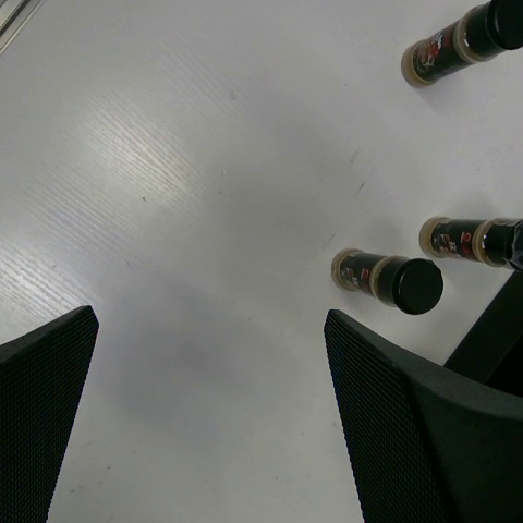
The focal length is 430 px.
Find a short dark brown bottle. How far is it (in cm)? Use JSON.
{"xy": [518, 245], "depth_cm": 30.9}
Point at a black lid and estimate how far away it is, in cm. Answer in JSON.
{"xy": [513, 19], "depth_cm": 28.5}
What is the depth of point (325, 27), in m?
0.363
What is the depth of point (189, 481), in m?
0.391
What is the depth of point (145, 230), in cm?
35.6
